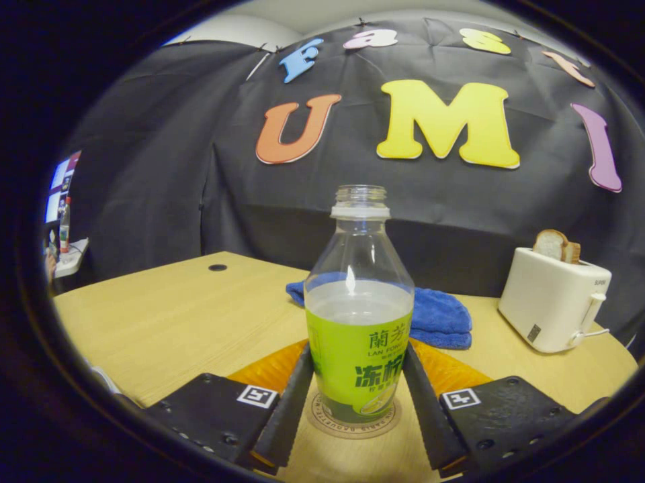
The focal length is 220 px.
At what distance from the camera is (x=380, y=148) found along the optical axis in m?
0.502

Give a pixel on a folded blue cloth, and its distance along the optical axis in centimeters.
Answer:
(441,316), 28.5 centimeters

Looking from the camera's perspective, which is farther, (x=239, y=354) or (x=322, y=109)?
(x=322, y=109)

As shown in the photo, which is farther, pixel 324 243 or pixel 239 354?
pixel 324 243

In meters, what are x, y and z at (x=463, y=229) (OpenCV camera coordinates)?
(0.307, -0.034, 0.399)

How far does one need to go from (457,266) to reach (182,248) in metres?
1.080

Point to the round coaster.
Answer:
[355, 431]

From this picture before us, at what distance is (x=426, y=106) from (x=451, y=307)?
1.840 feet

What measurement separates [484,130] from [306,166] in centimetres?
51.6

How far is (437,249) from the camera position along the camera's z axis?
0.442 meters

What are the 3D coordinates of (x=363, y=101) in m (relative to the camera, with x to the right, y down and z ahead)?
(0.100, -0.489, 0.522)

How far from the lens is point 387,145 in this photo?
0.491m

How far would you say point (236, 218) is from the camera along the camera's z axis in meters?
0.807

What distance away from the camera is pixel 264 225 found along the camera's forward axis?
719mm

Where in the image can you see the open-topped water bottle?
(359, 322)

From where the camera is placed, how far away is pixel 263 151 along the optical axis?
0.729 m

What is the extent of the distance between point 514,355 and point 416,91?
738mm

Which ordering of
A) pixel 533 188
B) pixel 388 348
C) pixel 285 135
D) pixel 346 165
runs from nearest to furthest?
pixel 388 348 → pixel 533 188 → pixel 346 165 → pixel 285 135

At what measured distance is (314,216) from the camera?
0.610 m

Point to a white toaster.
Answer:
(551, 299)

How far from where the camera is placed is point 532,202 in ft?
0.966
